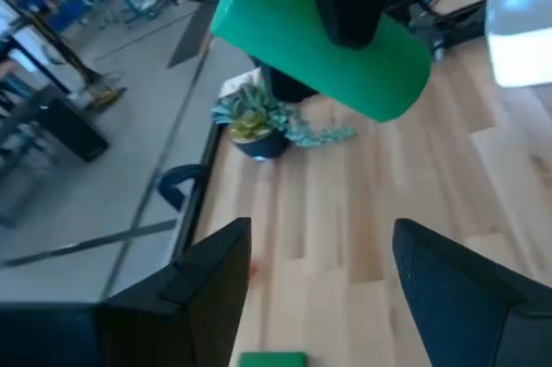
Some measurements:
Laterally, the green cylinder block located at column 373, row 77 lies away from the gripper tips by 1.1 centimeters right.
